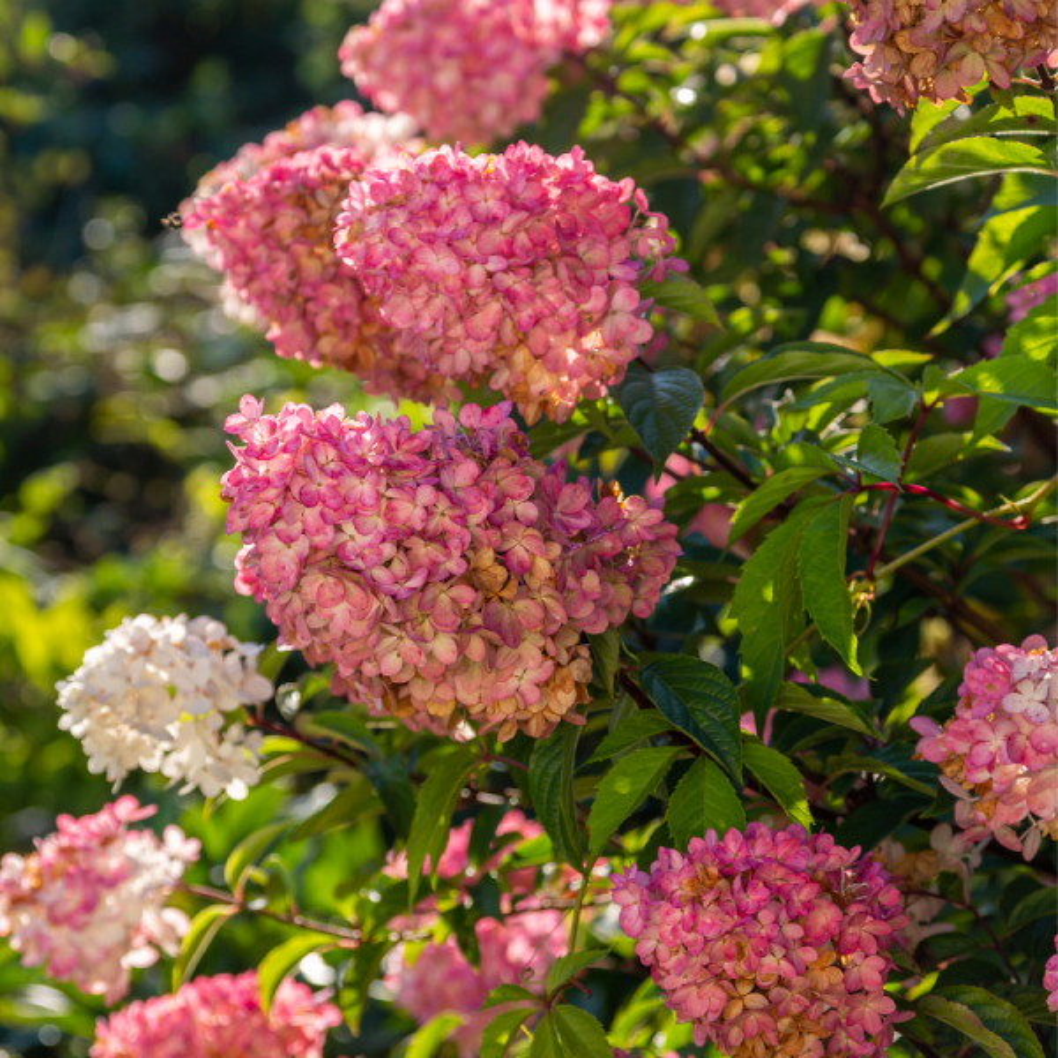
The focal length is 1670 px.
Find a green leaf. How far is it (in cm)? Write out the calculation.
Location: (771, 607)
Edge pixels: (759, 729), (803, 501)
Size in the image = sqrt((803 - 759)^2 + (729 - 501)^2) = 232 px
True size ≈ 9.7 cm
Distance = focal length * true size / size in the image = 1670 * 9.7 / 232 = 69.8 cm
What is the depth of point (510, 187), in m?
0.67
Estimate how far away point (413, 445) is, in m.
0.64
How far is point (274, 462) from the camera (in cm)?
63.2
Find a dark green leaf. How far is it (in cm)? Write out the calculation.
Location: (829, 579)
Edge pixels: (824, 508), (849, 667)
Size in the image = sqrt((849 - 824)^2 + (667 - 508)^2) = 161 px
True size ≈ 6.4 cm
Distance = focal length * true size / size in the image = 1670 * 6.4 / 161 = 66.4 cm
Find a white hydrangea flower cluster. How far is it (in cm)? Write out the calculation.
Location: (168, 704)
Edge pixels: (62, 681), (260, 734)
Size in the image = sqrt((260 - 62)^2 + (734 - 681)^2) = 205 px
True size ≈ 9.7 cm
Distance = focal length * true size / size in the image = 1670 * 9.7 / 205 = 79.0 cm
